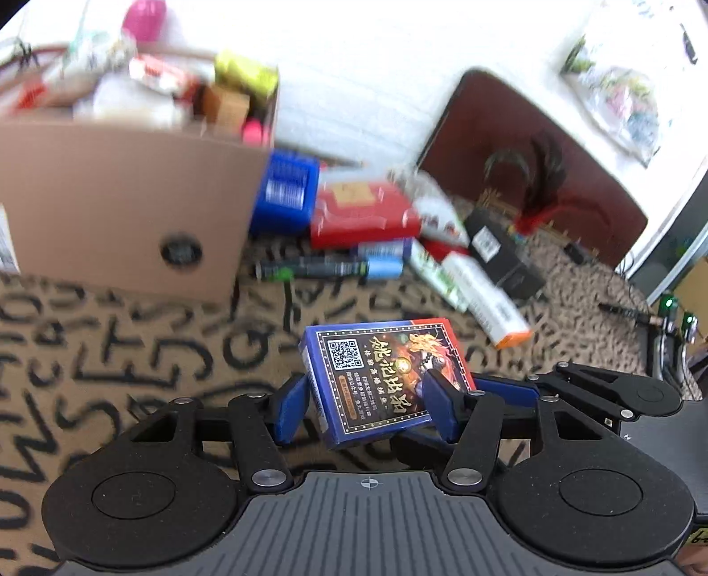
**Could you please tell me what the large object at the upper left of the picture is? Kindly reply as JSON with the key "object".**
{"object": "open cardboard box filled with assorted items"}

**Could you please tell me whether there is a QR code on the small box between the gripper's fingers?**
Yes, there is a QR code on it.

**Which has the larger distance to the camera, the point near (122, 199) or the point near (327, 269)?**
point near (327, 269)

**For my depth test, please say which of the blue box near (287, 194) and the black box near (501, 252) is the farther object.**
black box

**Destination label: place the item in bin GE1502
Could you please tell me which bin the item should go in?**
Bin GE1502

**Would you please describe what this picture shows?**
A black robotic gripper is holding a small, colourful box over a surface with a brown and black letter pattern, with a filled cardboard box and various small packages behind it.

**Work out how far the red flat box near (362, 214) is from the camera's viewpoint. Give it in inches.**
11.7

